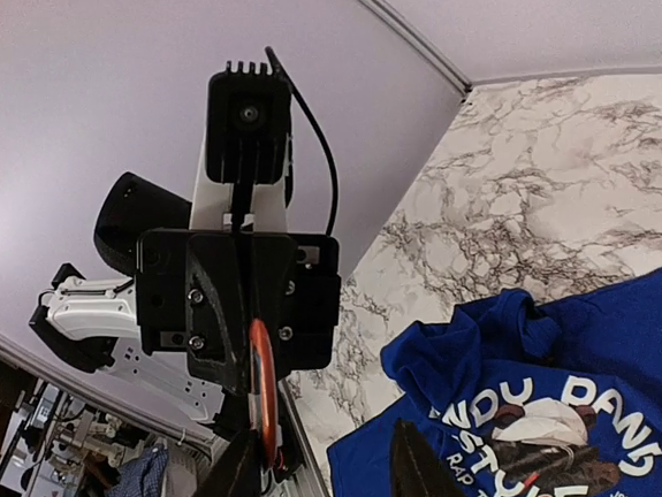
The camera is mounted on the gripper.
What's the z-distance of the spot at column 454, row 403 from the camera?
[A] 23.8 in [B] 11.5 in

[B]

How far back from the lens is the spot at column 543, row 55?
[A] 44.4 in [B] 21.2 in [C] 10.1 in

[B]

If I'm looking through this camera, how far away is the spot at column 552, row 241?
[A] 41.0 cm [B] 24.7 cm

[A]

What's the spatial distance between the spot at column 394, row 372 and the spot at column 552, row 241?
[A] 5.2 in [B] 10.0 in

[B]

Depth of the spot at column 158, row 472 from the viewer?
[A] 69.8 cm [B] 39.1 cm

[A]

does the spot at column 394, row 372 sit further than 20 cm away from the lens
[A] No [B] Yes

[B]

